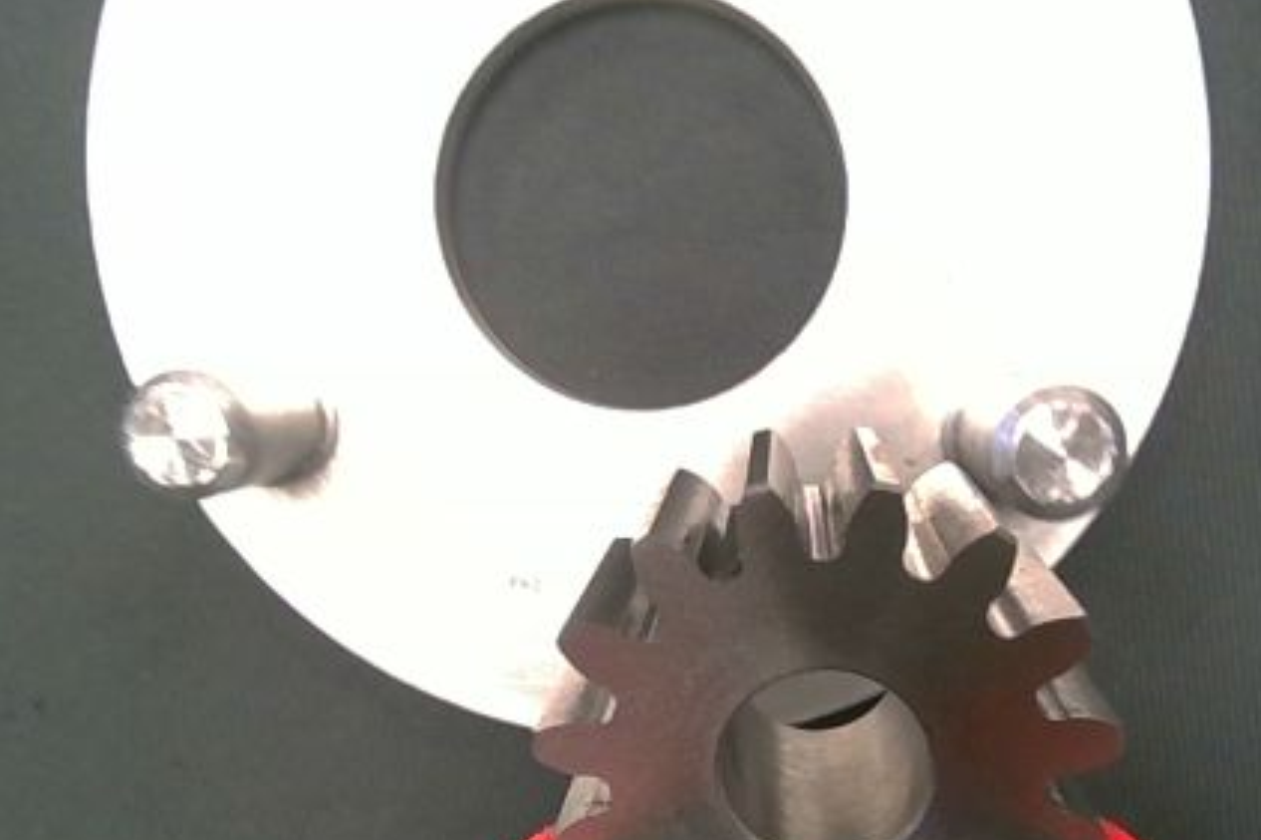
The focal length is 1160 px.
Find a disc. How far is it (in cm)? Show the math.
Location: (646, 10)
Endpoints: (100, 276), (1196, 276)
Size in pixels = 1196 - 100 = 1096 px
Physical size ≈ 13.5 cm
Depth = focal length * physical size / size in pixels = 1160 * 13.5 / 1096 = 14.3 cm
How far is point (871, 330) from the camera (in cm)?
14.2
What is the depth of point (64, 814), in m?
0.16
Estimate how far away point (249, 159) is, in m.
0.14
